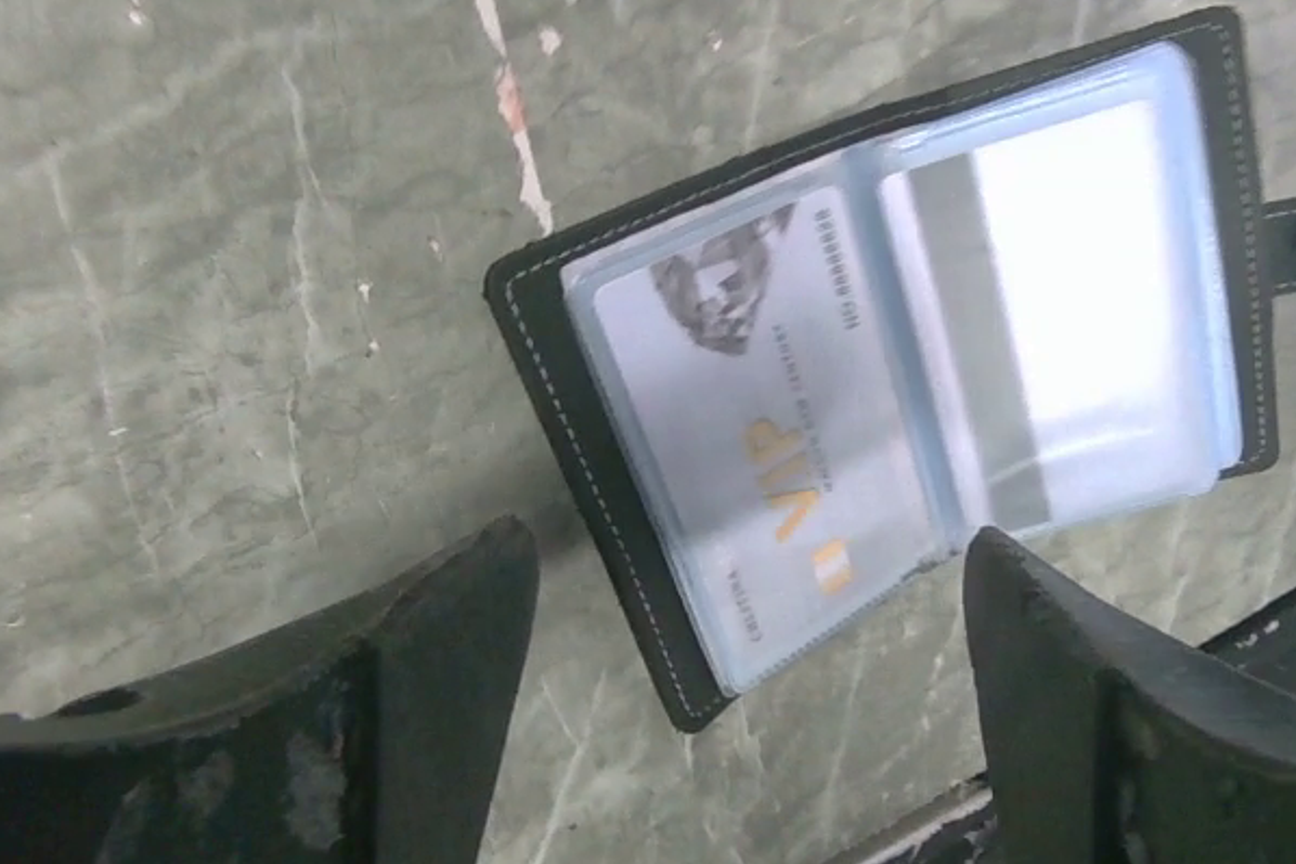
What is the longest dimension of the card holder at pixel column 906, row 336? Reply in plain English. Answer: Measured end to end, the card holder at pixel column 906, row 336 is approximately 5.7 in.
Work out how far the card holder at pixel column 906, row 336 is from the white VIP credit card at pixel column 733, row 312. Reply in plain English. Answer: In the real scene, the card holder at pixel column 906, row 336 and the white VIP credit card at pixel column 733, row 312 are separated by 1.5 in, point to point.
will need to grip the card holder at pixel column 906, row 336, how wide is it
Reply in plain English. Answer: To fit around the card holder at pixel column 906, row 336, the fingers should spread 3.8 in.
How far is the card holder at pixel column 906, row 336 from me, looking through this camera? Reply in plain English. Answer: As far as I can tell, the card holder at pixel column 906, row 336 is 7.4 in from the camera.
